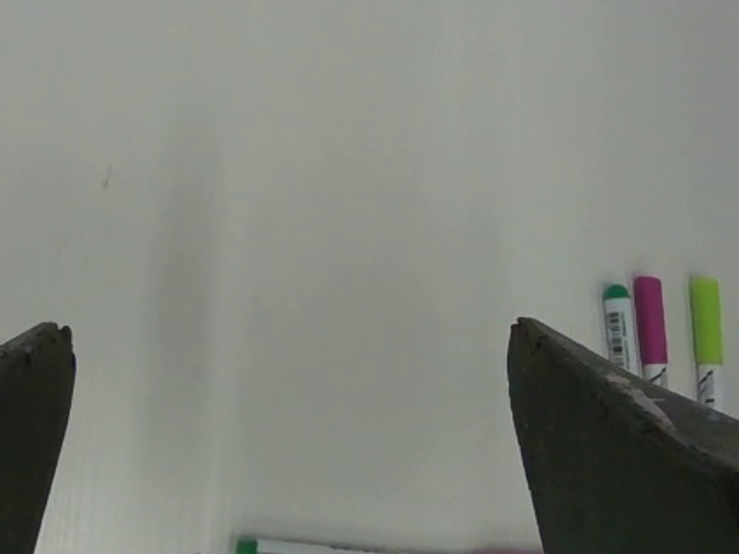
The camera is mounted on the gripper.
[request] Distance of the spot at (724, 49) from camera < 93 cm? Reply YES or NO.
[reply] YES.
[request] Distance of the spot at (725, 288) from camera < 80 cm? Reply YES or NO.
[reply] YES.
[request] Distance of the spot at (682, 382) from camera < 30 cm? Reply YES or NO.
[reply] NO.
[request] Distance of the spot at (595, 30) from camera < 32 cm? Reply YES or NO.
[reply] NO.
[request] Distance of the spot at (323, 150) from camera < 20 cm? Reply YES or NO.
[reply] NO.
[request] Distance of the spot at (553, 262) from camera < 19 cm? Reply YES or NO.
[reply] NO.
